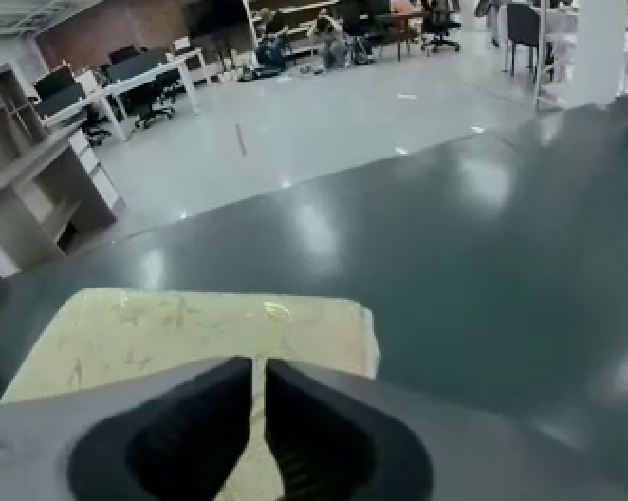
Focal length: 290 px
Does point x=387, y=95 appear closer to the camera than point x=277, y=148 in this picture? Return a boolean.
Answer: false
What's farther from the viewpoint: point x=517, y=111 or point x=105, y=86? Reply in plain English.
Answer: Given point x=517, y=111 and point x=105, y=86, the farther one from the lens is point x=105, y=86.
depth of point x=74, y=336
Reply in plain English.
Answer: The camera sees point x=74, y=336 at a depth of 0.24 m.
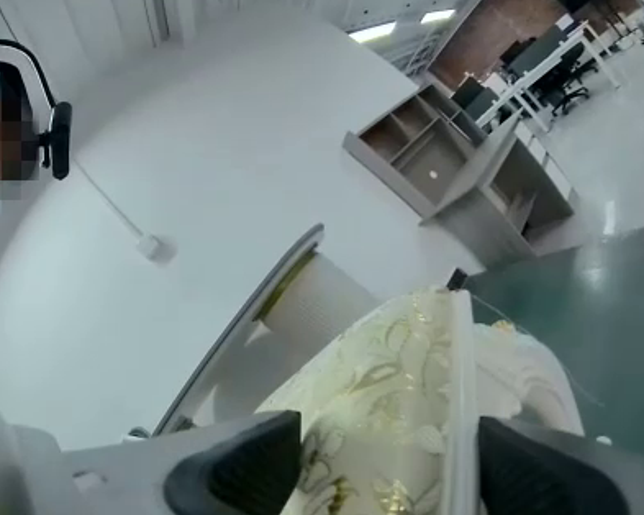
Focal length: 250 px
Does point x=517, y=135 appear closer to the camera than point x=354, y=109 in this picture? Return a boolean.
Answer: true
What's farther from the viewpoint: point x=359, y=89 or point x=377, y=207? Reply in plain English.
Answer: Given point x=359, y=89 and point x=377, y=207, the farther one from the lens is point x=359, y=89.
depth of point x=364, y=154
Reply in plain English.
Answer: The camera sees point x=364, y=154 at a depth of 1.26 m.
